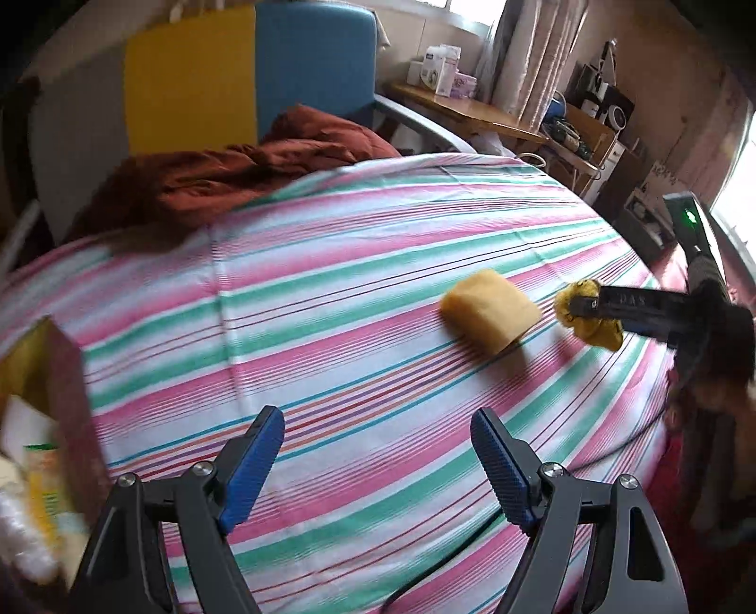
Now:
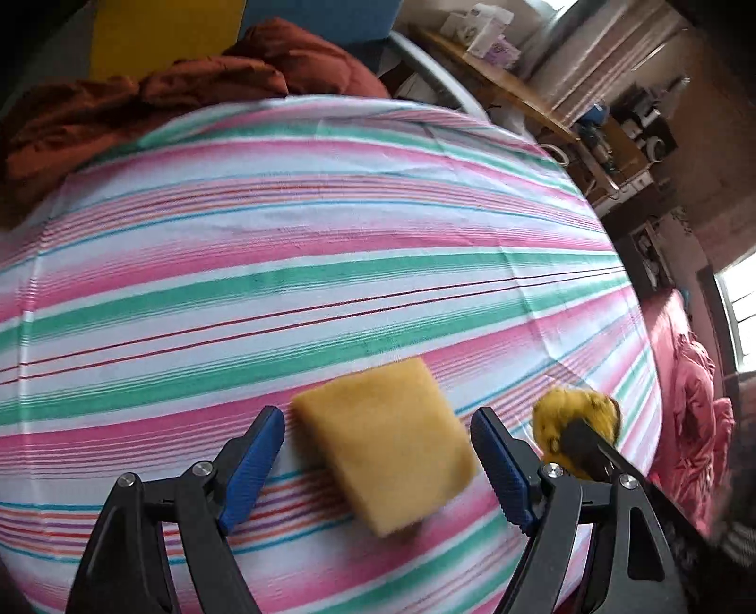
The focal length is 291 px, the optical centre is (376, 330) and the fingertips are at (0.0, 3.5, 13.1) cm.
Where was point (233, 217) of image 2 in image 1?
[364, 232]
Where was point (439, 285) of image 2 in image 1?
[486, 252]
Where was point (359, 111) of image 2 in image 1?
[400, 167]
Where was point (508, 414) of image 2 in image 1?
[548, 313]
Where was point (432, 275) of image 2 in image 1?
[480, 248]
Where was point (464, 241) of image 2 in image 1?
[490, 229]
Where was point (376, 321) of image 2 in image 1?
[462, 271]
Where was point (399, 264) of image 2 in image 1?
[461, 244]
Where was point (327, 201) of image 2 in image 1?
[410, 220]
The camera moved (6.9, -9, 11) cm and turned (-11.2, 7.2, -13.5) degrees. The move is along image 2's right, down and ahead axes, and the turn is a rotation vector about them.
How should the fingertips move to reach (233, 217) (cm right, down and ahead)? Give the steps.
Match in image 1: (364, 232)
Lens distortion: too large to triangulate
Estimated depth ≈ 14.8 cm
Right of the camera ≈ -8.5 cm
Down from the camera ≈ -6.7 cm
Offset = (right, down, depth) − fingertips = (-8.5, -6.7, 14.8) − (0.0, 3.5, 13.1) = (-8.5, -10.2, 1.7) cm
Between the fingers? no
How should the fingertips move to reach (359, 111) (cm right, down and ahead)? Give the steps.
Match in image 1: (400, 167)
Lens distortion: too large to triangulate
Estimated depth ≈ 21.8 cm
Right of the camera ≈ -1.6 cm
Down from the camera ≈ -20.7 cm
Offset = (right, down, depth) − fingertips = (-1.6, -20.7, 21.8) − (0.0, 3.5, 13.1) = (-1.6, -24.2, 8.7) cm
Between the fingers? no
